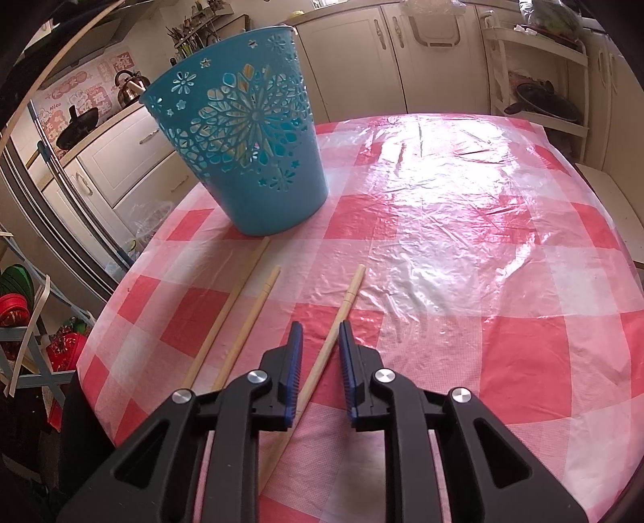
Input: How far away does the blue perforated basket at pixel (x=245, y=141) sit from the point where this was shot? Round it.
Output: 0.14 m
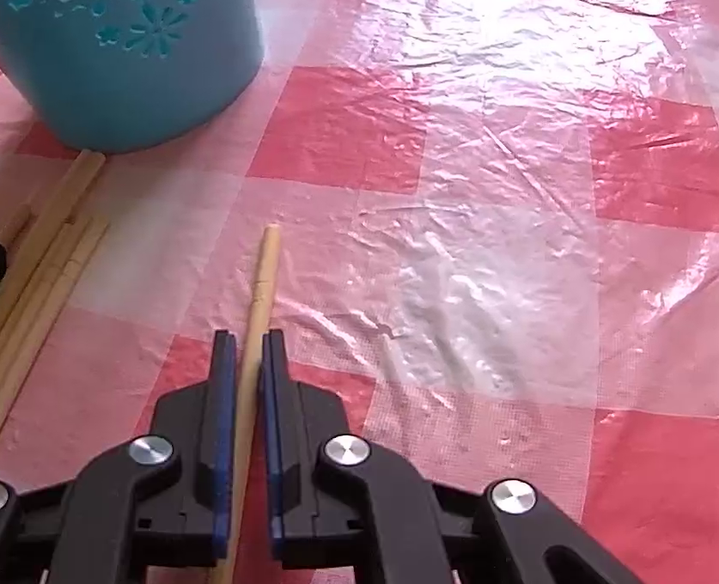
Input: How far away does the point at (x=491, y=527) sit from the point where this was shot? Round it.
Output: 0.07 m
